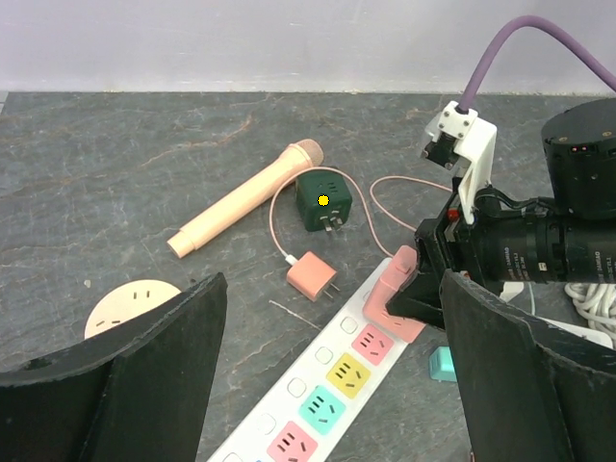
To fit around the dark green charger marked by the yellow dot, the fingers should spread 71 mm.
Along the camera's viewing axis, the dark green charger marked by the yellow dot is 496 mm out.
